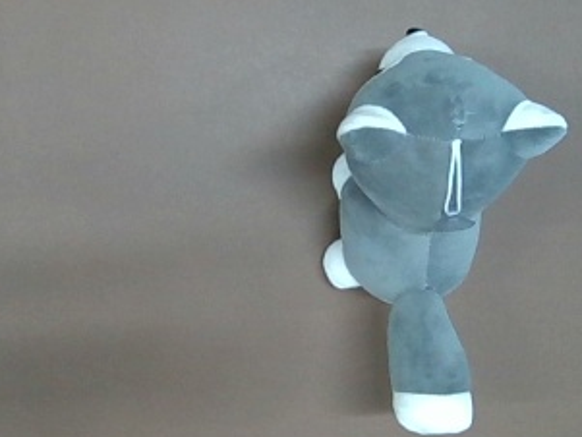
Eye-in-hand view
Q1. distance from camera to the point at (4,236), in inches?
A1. 23.0

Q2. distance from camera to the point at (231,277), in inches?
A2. 24.0

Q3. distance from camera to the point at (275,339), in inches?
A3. 24.3

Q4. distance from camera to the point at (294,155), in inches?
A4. 23.8

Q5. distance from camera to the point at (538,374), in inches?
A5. 25.4

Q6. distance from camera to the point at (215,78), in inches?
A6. 23.3

